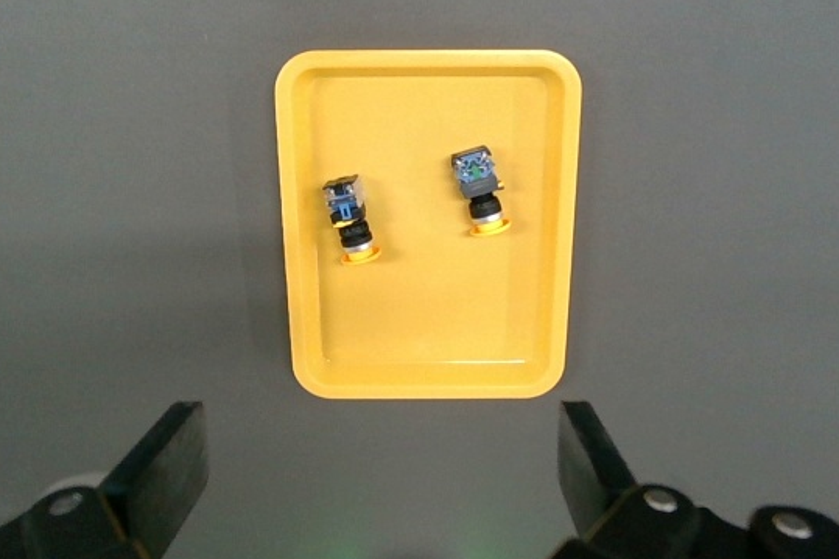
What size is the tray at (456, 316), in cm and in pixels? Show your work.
Real size ≈ 33.2 cm
Edge pixels: (428, 52), (428, 397)
Size in pixels = 397 - 52 = 345 px
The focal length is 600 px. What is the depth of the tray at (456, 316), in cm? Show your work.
Depth = focal length · real size / size in pixels = 600 · 33.2 / 345 = 57.7 cm
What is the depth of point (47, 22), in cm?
53.4
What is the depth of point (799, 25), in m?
0.525
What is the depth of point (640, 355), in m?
0.608
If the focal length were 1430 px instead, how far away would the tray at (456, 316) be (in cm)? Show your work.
Depth = focal length · real size / size in pixels = 1430 · 33.2 / 345 = 137.6 cm
